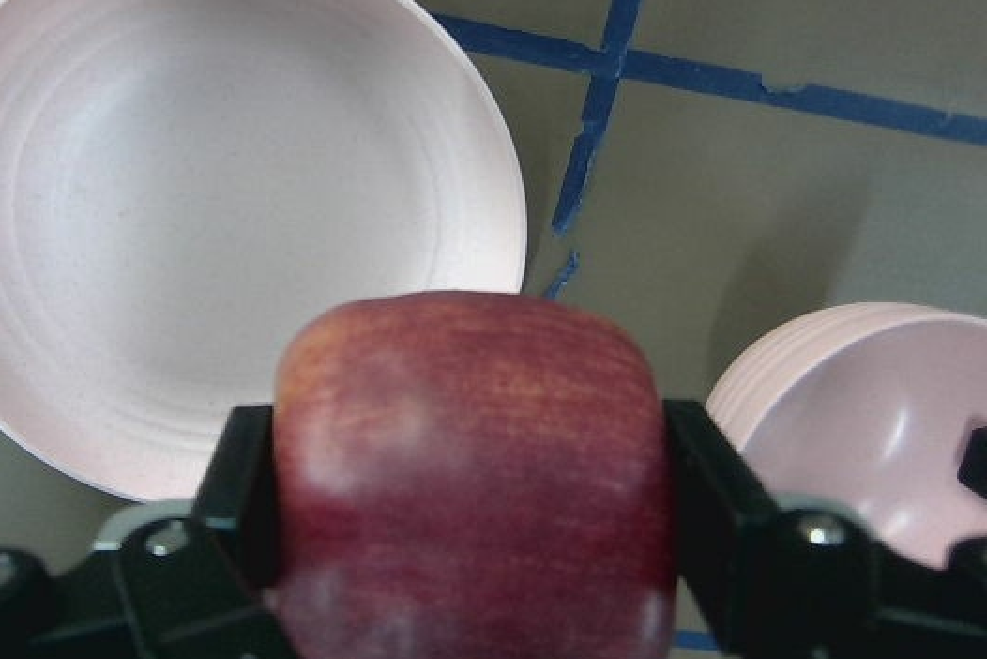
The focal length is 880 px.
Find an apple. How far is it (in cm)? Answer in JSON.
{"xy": [471, 462], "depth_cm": 12.9}
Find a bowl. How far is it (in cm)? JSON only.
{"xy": [201, 137], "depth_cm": 28.8}
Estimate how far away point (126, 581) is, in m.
0.100
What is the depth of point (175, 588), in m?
0.098
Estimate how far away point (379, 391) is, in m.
0.134
